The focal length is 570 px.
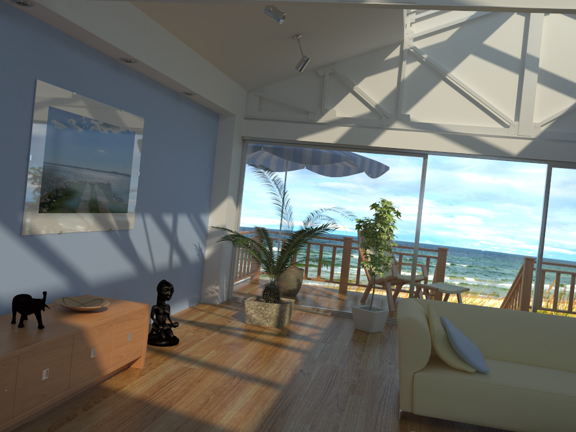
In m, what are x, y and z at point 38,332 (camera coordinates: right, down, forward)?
(-1.31, 0.61, 3.00)

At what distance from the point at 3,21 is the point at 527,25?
17.6 feet

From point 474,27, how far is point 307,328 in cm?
383

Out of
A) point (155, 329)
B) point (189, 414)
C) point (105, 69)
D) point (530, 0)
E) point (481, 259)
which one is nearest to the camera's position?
point (530, 0)

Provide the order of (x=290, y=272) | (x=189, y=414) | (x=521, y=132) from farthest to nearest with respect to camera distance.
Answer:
(x=290, y=272) → (x=521, y=132) → (x=189, y=414)

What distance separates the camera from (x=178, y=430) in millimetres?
3062

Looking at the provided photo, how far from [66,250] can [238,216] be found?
3229mm

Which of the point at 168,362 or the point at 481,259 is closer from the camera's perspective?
the point at 168,362

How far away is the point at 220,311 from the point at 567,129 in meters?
4.27

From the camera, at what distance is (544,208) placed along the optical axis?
6216 millimetres

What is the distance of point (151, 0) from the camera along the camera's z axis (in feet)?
9.55

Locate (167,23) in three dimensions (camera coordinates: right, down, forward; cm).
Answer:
(-94, -151, 447)

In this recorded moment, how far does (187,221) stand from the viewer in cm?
598

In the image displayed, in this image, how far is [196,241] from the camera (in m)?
6.32

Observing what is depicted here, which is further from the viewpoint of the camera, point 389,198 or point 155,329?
point 389,198

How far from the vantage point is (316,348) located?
5079 mm

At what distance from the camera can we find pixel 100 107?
411 centimetres

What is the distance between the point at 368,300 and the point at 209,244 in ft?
6.44

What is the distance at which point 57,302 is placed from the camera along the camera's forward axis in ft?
11.6

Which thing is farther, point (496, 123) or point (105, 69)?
point (496, 123)

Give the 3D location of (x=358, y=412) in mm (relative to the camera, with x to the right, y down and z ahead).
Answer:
(443, 1233, 3605)

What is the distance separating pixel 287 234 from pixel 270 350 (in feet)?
7.30

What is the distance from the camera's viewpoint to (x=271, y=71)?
252 inches
